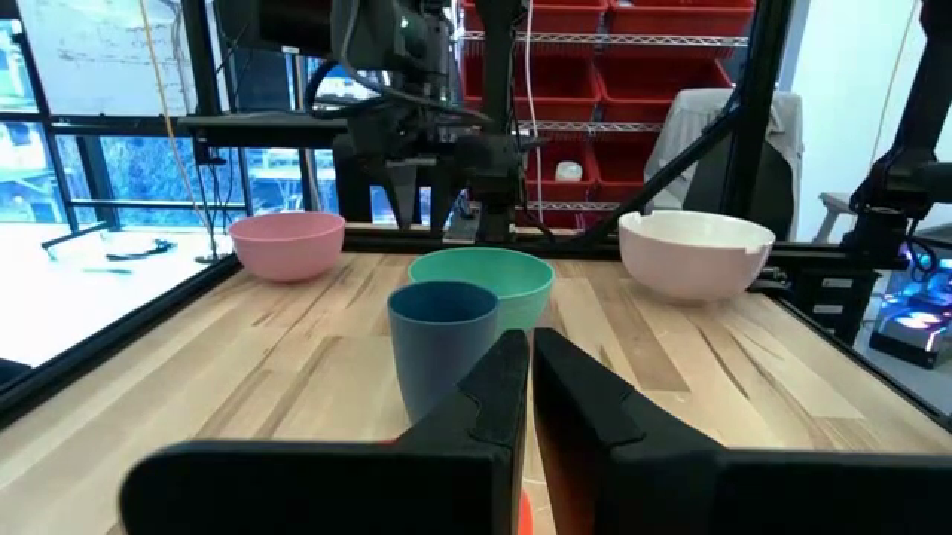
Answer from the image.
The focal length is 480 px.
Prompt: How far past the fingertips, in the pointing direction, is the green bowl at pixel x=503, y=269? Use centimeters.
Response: Estimated 36.9 centimeters.

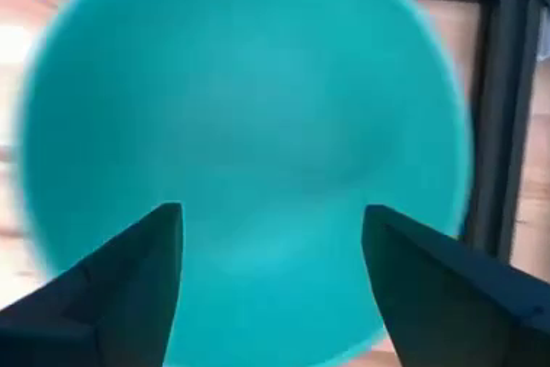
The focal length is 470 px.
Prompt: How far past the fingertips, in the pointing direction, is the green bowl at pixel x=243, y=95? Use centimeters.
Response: Estimated 14.2 centimeters.

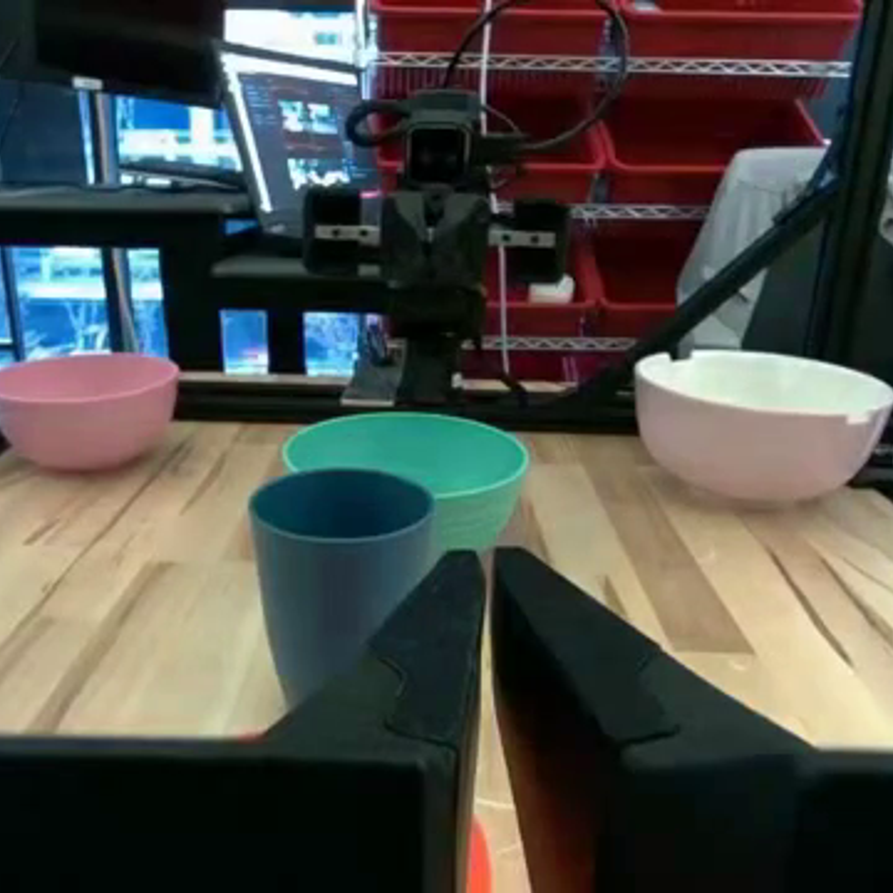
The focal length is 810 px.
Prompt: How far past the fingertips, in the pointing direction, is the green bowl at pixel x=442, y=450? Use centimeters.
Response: Estimated 36.6 centimeters.

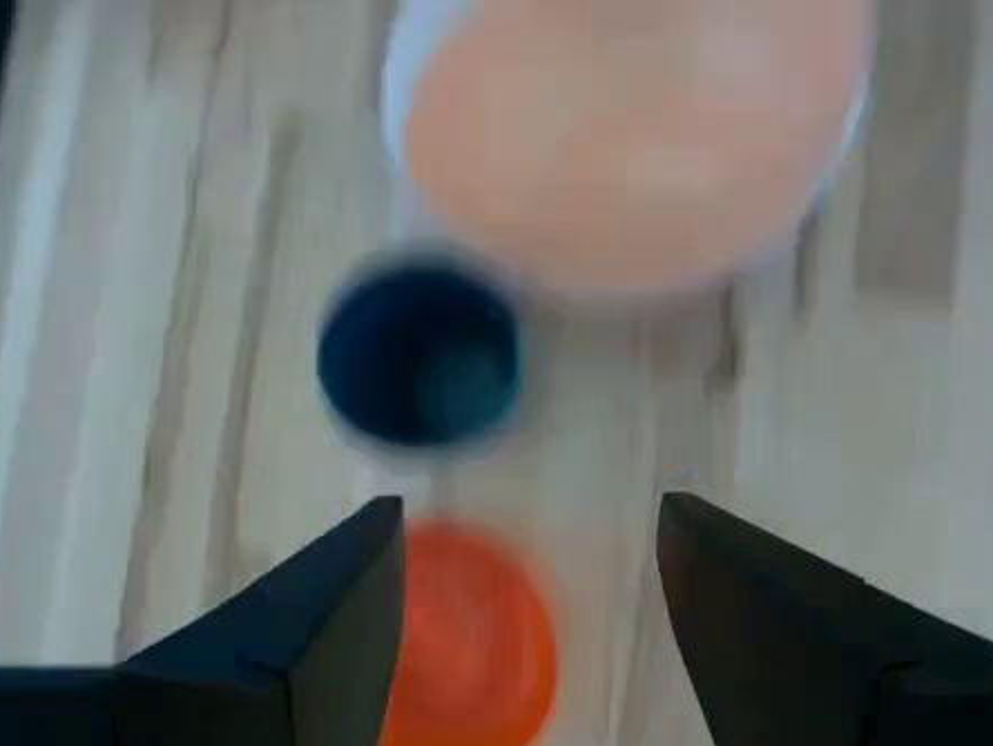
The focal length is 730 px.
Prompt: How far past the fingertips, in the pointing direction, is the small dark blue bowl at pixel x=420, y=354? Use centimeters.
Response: Estimated 22.1 centimeters.

